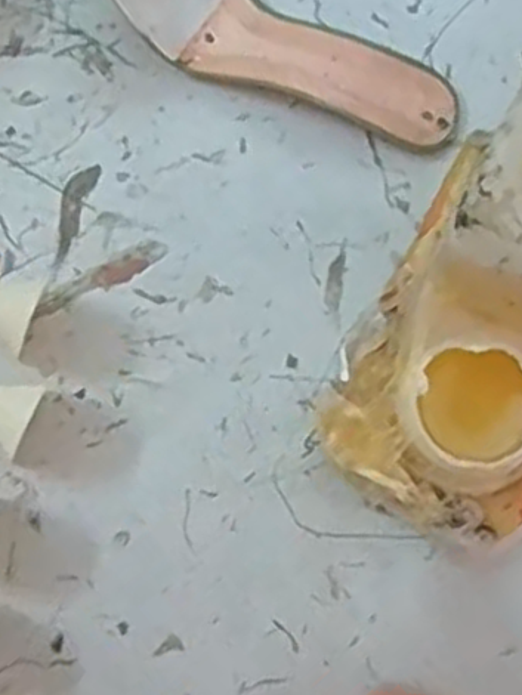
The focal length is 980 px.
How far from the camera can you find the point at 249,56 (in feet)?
1.952

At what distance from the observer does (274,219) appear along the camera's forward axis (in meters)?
0.577

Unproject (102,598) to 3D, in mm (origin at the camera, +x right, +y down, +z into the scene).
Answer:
(-83, 133, 515)

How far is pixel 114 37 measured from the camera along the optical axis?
0.617 meters

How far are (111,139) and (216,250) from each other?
9.6 centimetres

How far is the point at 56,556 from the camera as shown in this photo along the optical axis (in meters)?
0.521

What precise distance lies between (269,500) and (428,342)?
0.120 meters

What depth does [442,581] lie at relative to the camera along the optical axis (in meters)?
0.512

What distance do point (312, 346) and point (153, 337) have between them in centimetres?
9.0

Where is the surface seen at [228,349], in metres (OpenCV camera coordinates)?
(-0.018, 0.002, 0.554)

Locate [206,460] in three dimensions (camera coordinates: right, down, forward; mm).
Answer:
(-29, 62, 534)

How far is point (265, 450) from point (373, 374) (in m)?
0.072

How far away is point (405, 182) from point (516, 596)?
0.245 m

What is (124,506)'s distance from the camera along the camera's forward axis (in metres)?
0.528

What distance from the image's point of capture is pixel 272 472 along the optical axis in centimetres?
53.3

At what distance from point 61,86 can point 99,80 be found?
0.023 metres

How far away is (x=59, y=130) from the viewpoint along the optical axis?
0.601 m

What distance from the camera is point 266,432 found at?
53.9cm
